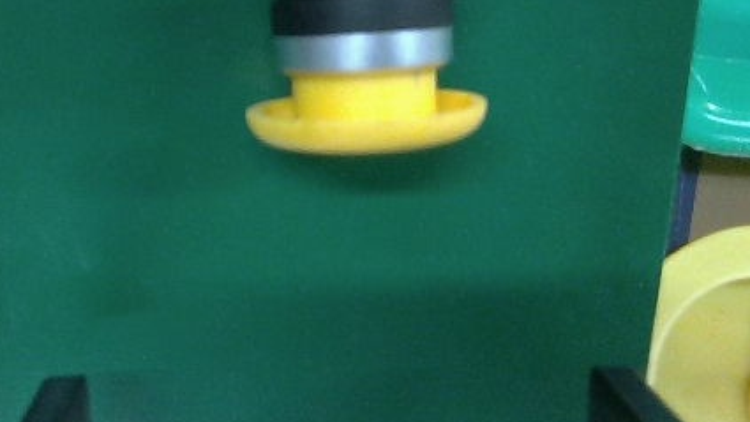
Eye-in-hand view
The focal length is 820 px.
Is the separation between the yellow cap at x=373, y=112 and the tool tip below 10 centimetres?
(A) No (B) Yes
B
